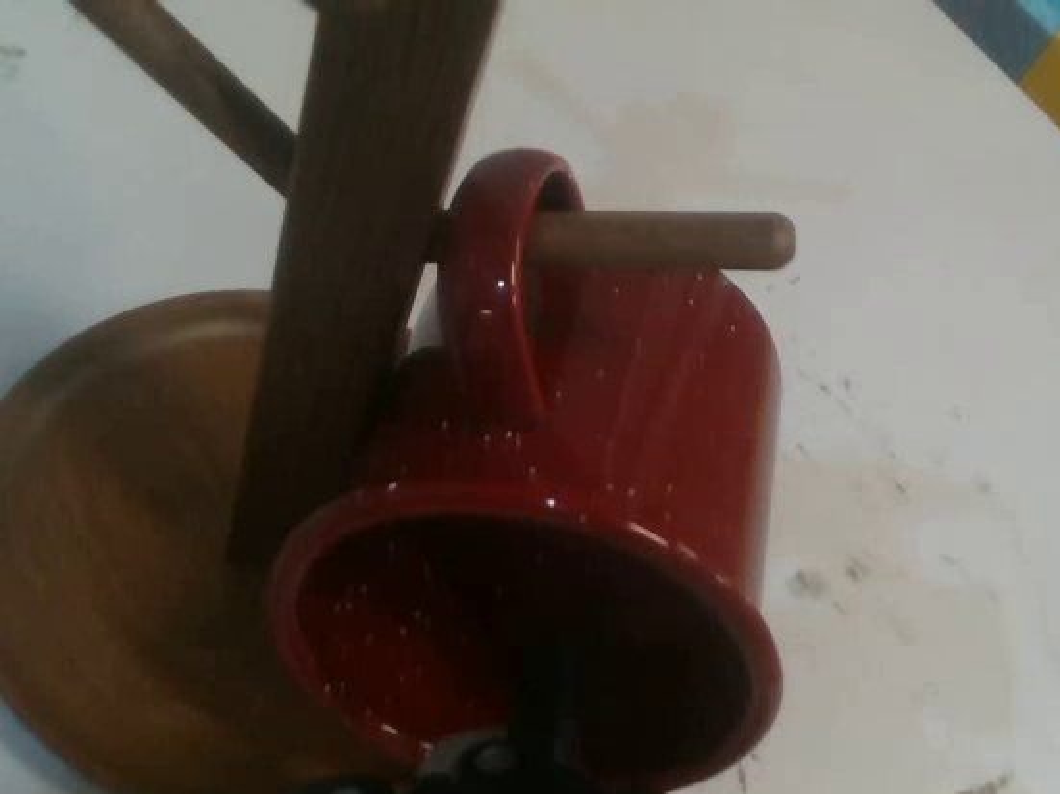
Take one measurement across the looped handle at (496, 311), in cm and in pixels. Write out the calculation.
True size ~ 4.7 cm
Endpoints: (479, 411), (526, 150)
Size in the image = sqrt((526 - 479)**2 + (411 - 150)**2) = 265 px
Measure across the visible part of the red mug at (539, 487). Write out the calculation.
True size ~ 7.8 cm
Endpoints: (380, 409), (757, 594)
Size in the image = sqrt((757 - 380)**2 + (594 - 409)**2) = 420 px
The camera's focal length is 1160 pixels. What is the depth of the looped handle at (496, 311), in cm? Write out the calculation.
Distance from the camera = focal length * true size / size in the image = 1160 * 4.7 / 265 = 20.6 cm
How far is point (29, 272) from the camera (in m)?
0.322
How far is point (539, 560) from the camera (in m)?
0.266
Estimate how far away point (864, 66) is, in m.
0.533
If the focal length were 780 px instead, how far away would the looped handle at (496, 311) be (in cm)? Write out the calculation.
Distance from the camera = focal length * true size / size in the image = 780 * 4.7 / 265 = 13.8 cm
